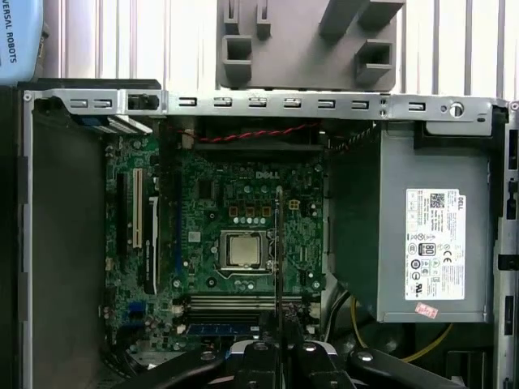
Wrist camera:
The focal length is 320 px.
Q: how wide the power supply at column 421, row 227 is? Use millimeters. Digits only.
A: 145
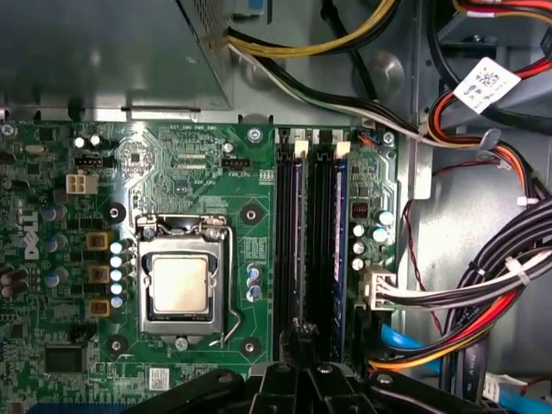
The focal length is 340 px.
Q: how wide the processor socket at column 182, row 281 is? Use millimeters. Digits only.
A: 30
